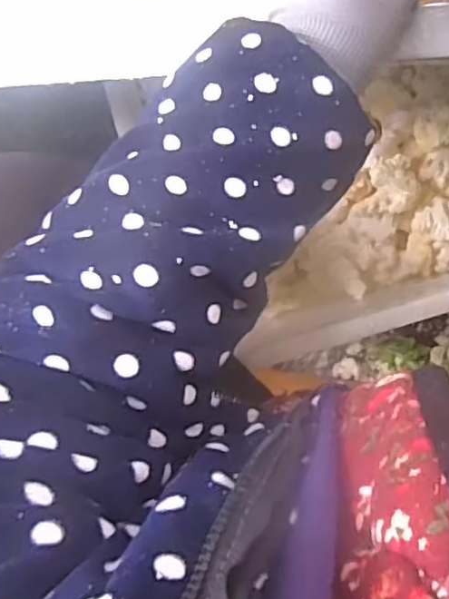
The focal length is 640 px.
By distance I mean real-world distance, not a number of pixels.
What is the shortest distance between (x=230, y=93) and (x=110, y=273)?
0.091 m

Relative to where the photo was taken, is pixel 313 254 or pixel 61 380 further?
pixel 313 254

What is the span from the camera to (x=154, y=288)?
0.265 m

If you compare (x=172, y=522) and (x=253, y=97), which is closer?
(x=172, y=522)

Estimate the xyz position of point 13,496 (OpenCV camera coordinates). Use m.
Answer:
(-0.065, 0.059, 0.225)

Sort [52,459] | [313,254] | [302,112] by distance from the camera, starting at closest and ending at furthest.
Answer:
[52,459] < [302,112] < [313,254]

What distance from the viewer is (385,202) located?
567 mm

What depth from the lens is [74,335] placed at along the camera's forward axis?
264mm

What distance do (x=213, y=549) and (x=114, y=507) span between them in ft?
0.206

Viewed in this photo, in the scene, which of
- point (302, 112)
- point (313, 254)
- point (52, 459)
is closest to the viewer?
point (52, 459)

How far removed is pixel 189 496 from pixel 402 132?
17.27 inches

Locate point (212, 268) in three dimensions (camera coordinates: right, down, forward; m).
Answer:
(-0.004, -0.014, 0.275)

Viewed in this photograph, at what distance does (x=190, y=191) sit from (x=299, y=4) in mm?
102

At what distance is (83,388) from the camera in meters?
0.272

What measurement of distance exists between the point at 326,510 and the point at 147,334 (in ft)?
0.340

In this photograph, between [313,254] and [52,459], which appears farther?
[313,254]

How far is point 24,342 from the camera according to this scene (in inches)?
10.28

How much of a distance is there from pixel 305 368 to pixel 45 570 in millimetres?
599

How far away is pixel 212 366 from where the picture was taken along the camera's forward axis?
291 mm

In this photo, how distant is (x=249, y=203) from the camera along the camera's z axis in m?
0.276

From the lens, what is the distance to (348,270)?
1.973 ft

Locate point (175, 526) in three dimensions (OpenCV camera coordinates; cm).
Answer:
(-1.4, 6.8, 21.6)

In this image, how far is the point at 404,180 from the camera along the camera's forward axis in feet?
1.797
